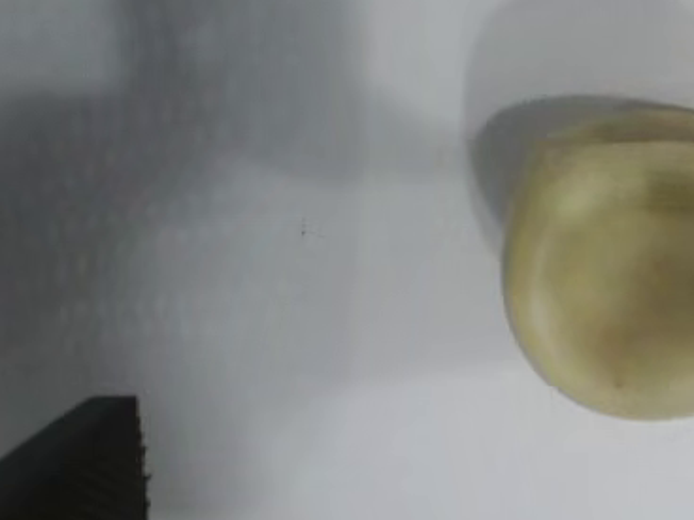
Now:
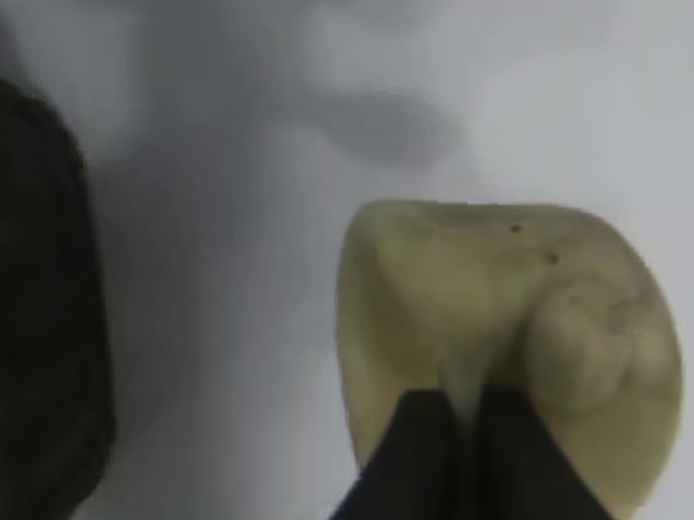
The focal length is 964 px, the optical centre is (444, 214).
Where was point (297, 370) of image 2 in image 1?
[161, 318]
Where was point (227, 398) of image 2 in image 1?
[69, 352]
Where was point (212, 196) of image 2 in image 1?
[43, 76]
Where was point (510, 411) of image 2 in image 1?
on the gripper
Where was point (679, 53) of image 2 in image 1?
out of view
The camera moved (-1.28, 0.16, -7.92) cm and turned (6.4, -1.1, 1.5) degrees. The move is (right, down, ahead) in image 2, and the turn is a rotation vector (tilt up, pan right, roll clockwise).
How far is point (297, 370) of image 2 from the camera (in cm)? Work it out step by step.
Same point in image 1: (161, 318)
Lens distortion: small
With the camera's turn undone = (161, 318) rotated by (-6.4, 1.1, -1.5) degrees = (180, 435)
Disparity in x = 180 - 297 = -117 px
Pixels from centre = 180 - 444 = -264 px
Depth = (focal length * move right - pixels from centre * move ahead) / disparity = (964 * (-1.28) - (-264) * (-7.92)) / (-117) = (-1233.92 - 2090.88) / (-117) = -3324.8 / (-117) = 28.4 cm
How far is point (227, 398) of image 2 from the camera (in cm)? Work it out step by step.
Same point in image 1: (69, 352)
Lens distortion: small
With the camera's turn undone = (69, 352) rotated by (-6.4, 1.1, -1.5) degrees = (87, 472)
Disparity in x = 87 - 227 = -140 px
Pixels from centre = 87 - 444 = -357 px
Depth = (focal length * move right - pixels from centre * move ahead) / disparity = (964 * (-1.28) - (-357) * (-7.92)) / (-140) = (-1233.92 - 2827.44) / (-140) = -4061.36 / (-140) = 29.0 cm
